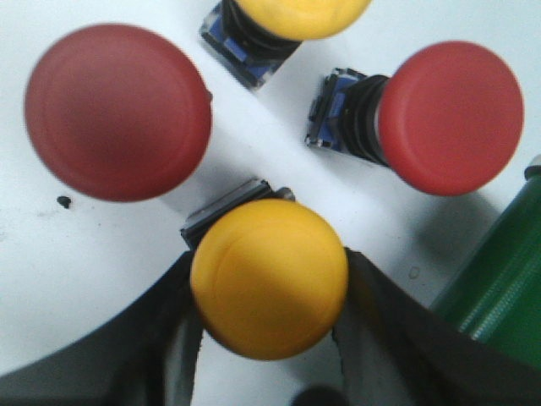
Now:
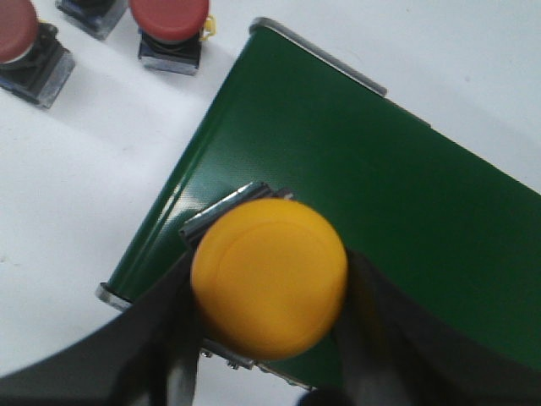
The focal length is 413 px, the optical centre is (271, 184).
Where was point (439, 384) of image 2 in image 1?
on the gripper
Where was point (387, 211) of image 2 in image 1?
out of view
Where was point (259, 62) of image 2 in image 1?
out of view
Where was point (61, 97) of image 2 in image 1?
hidden
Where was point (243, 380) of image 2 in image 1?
out of view
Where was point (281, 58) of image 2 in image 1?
out of view
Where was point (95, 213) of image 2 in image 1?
hidden
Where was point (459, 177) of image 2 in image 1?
out of view
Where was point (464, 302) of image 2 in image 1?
out of view
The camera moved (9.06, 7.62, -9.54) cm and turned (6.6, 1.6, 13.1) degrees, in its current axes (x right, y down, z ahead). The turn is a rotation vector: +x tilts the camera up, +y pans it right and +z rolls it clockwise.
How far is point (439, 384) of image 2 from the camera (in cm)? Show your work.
Match in image 1: it moves with the camera, so can't triangulate
Depth by eye ≈ 6.4 cm
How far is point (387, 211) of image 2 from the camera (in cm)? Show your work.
Match in image 1: out of view, so can't triangulate
Depth by eye ≈ 22.3 cm
